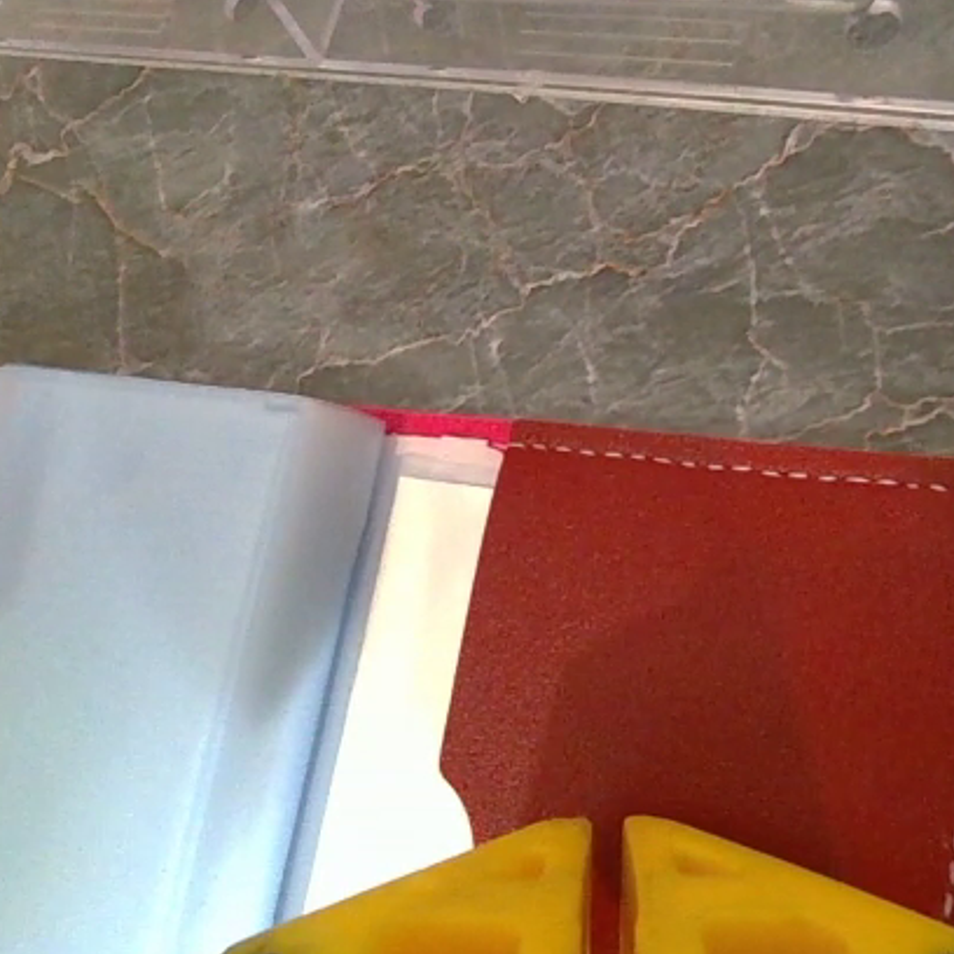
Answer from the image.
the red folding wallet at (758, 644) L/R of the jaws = Right.
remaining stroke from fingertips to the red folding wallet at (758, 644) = 0.7 cm.
